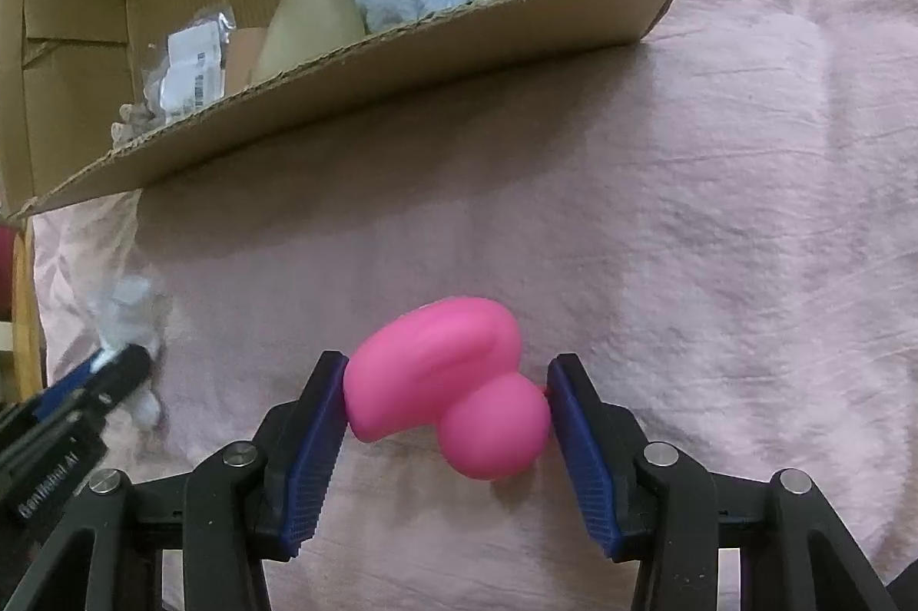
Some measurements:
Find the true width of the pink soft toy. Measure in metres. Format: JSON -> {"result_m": 0.041}
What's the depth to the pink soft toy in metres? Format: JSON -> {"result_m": 0.099}
